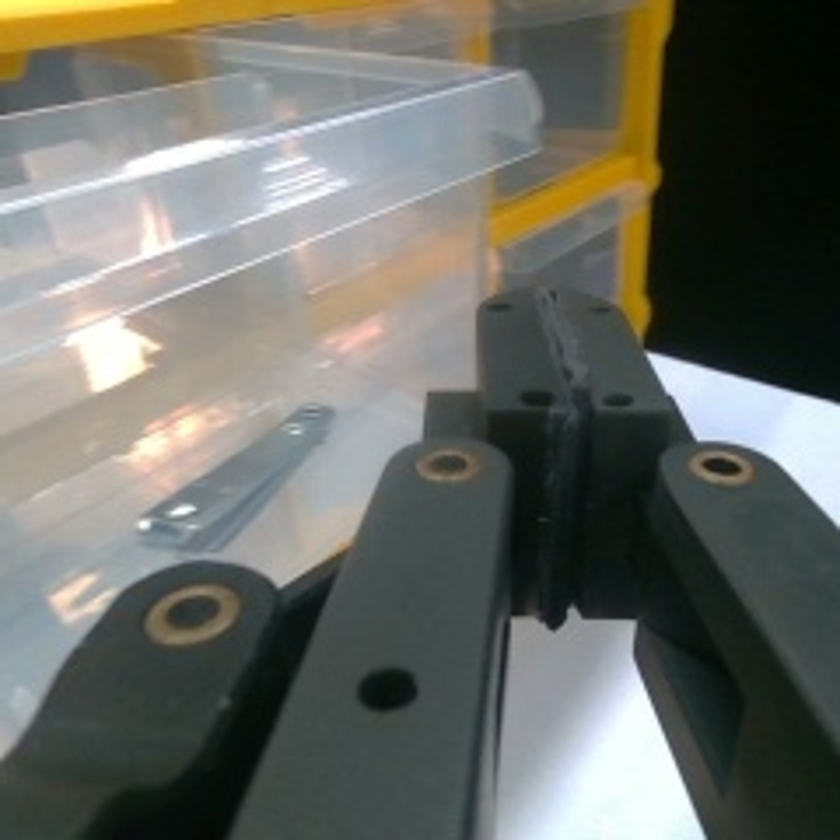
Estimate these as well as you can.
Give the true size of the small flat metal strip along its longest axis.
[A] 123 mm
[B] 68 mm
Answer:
B
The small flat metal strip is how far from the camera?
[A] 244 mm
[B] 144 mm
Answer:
A
